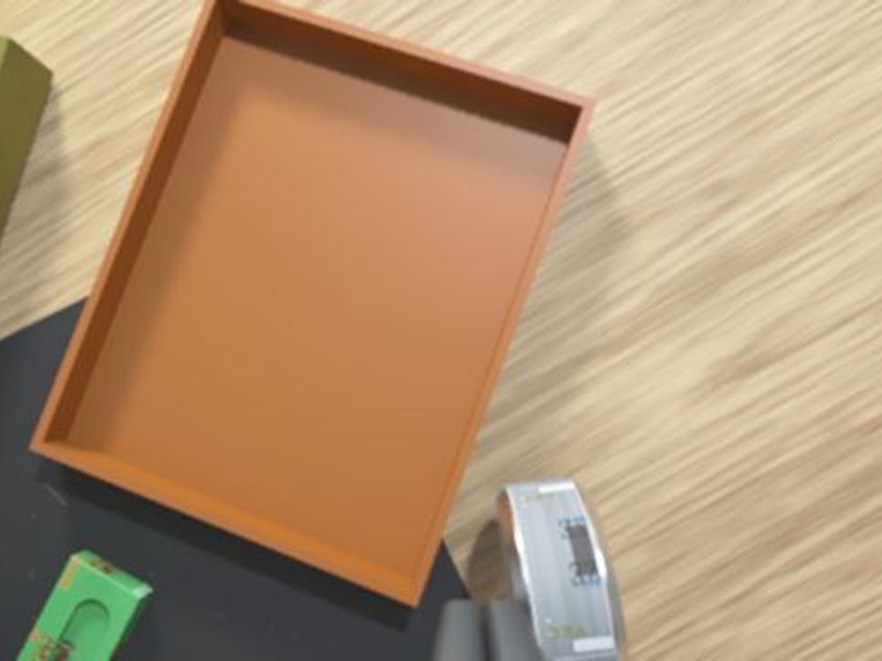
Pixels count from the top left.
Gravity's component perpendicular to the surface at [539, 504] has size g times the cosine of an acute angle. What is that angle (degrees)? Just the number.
62
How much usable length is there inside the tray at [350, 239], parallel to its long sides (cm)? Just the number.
22
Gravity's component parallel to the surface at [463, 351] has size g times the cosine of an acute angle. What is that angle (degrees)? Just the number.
90
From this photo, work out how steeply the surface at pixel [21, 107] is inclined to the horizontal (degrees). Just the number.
90
